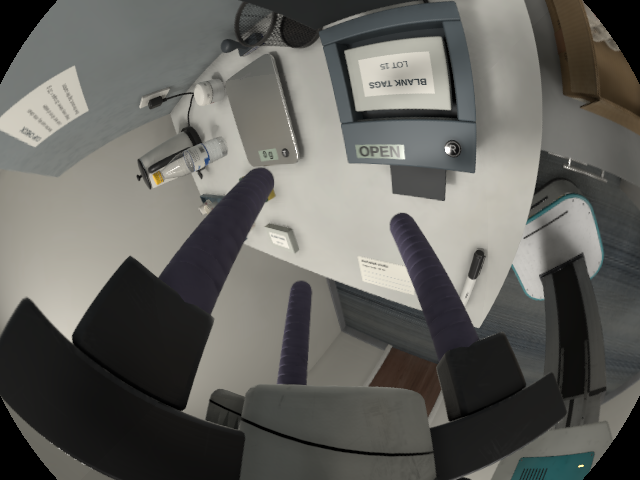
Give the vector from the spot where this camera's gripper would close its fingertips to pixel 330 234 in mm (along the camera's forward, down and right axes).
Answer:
(324, -7, 21)

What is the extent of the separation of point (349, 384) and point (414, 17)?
8.776 feet

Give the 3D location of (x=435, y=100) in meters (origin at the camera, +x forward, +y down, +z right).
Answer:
(0.140, -0.122, 0.101)

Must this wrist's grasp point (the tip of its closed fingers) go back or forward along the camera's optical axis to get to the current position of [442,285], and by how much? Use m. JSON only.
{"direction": "back", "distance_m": 0.066}

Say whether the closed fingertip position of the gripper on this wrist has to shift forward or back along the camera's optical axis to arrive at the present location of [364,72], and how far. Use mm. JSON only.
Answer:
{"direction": "forward", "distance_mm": 19}

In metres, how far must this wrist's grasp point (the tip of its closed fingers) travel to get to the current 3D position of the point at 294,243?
0.425

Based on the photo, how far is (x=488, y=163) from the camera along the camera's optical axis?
0.195 metres

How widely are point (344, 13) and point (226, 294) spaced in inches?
55.13

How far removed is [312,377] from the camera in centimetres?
219.7

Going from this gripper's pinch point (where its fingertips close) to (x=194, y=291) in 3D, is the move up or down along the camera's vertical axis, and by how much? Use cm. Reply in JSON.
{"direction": "down", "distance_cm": 1.7}

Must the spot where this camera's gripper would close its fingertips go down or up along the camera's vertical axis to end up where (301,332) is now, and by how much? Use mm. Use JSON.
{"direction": "down", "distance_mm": 62}

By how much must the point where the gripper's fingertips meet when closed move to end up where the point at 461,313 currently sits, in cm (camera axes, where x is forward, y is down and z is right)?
(-7.9, 3.2, 5.0)

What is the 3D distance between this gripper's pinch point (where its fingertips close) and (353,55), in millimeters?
178

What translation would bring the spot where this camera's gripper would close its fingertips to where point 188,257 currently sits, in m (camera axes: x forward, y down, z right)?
(-0.094, 0.010, -0.034)

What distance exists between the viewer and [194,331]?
36 mm

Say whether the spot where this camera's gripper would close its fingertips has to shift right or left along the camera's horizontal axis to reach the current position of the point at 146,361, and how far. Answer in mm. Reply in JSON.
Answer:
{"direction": "left", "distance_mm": 32}

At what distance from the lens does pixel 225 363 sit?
1.301 metres

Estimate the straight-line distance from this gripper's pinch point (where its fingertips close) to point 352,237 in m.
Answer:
0.294

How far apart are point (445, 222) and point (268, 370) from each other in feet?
6.518

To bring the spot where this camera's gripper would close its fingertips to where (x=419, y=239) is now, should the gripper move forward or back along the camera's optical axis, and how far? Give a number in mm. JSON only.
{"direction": "back", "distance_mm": 41}
